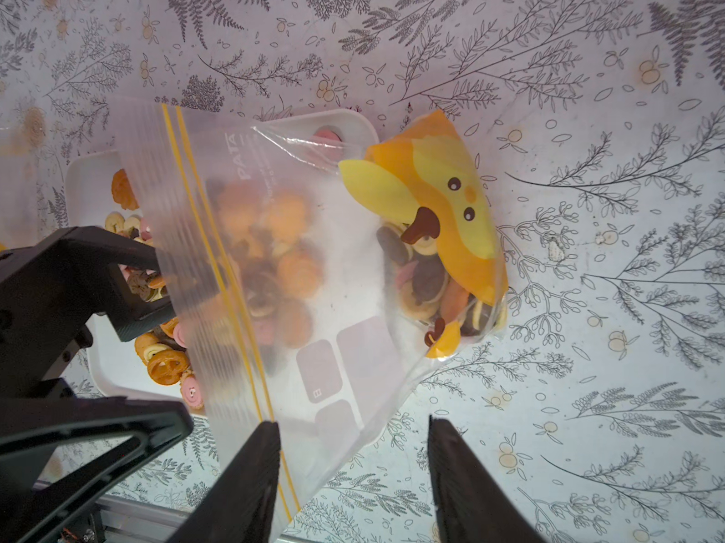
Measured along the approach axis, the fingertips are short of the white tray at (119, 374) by 9 inches.
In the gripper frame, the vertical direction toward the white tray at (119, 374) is down.
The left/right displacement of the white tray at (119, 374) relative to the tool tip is 12 inches to the left.
